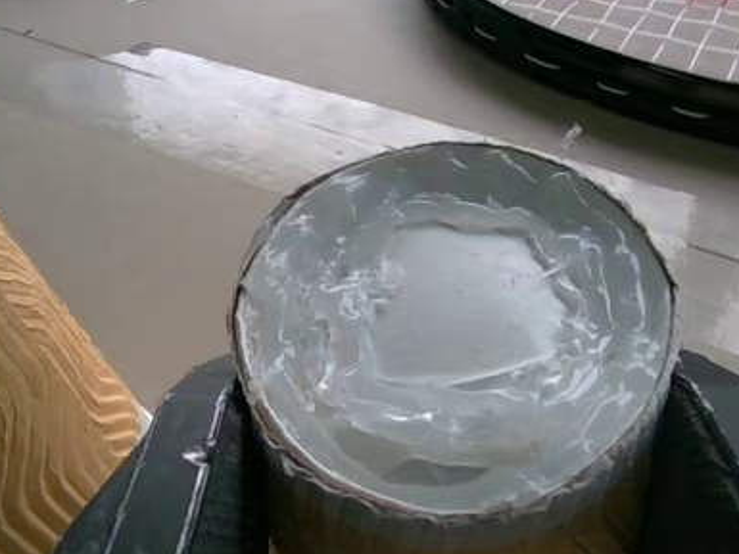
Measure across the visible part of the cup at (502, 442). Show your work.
Physical size ≈ 3.8 cm
Edge pixels: (263, 442), (647, 442)
Size in the image = 647 - 263 = 384 px
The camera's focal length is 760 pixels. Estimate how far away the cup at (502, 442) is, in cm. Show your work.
Distance from the camera = focal length * physical size / size in the image = 760 * 3.8 / 384 = 7.5 cm
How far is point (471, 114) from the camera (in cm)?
24.4
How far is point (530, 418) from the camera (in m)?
0.074
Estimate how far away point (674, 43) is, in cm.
24.9
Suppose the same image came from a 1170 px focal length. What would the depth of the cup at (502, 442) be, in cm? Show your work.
Distance from the camera = focal length * physical size / size in the image = 1170 * 3.8 / 384 = 11.6 cm
